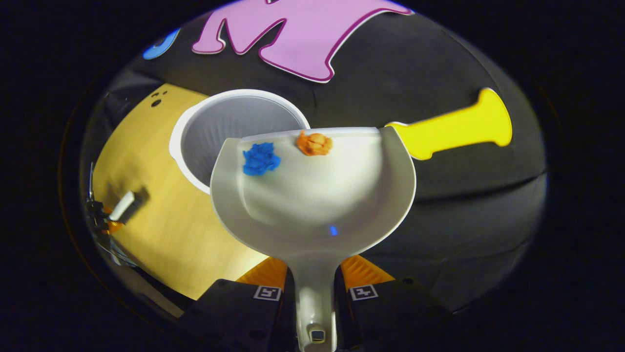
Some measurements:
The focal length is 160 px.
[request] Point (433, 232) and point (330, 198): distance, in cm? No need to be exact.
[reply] Approx. 58cm.
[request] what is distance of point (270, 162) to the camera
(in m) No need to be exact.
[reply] Approx. 0.18m.
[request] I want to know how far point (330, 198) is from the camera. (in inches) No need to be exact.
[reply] Approx. 7in.
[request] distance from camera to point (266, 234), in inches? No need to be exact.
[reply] Approx. 6in.
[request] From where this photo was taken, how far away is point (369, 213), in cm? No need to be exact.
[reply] Approx. 16cm.
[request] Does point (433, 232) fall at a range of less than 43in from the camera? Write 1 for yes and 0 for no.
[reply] 1
